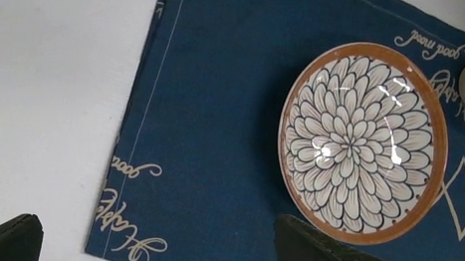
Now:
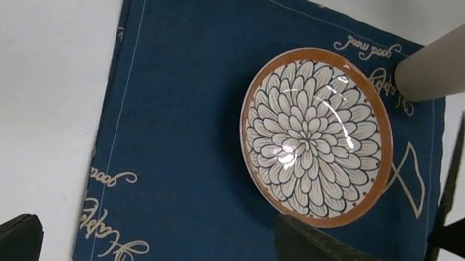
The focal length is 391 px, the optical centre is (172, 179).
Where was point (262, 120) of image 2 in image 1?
[304, 119]
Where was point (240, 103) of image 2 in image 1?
[283, 98]
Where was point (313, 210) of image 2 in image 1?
[347, 223]
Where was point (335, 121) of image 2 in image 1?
[384, 126]
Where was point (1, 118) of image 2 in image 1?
[22, 93]
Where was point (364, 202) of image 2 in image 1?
[405, 220]
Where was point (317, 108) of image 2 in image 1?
[366, 110]
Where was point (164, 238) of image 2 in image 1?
[184, 237]
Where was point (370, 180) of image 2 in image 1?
[415, 196]
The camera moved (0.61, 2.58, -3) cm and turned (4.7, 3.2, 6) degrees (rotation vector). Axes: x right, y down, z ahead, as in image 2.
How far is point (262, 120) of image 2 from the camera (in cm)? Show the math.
In image 1: (304, 119)
Lens distortion: small
Without the rotation = (304, 119) rotated by (-4.7, -3.2, -6) degrees = (274, 140)
Parallax in y = 140 - 120 = 20 px
Pixels from centre = 140 - 179 = -39 px
Depth = (focal length × move down - pixels from centre × move ahead) / parallax = (391 × 2.58 - (-39) × (-3)) / 20 = (1008.78 - 117) / 20 = 891.78 / 20 = 44.6 cm
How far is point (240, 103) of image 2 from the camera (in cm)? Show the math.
In image 1: (283, 98)
Lens distortion: small
Without the rotation = (283, 98) rotated by (-4.7, -3.2, -6) degrees = (251, 122)
Parallax in y = 122 - 103 = 19 px
Pixels from centre = 122 - 179 = -57 px
Depth = (focal length × move down - pixels from centre × move ahead) / parallax = (391 × 2.58 - (-57) × (-3)) / 19 = (1008.78 - 171) / 19 = 837.78 / 19 = 44.1 cm
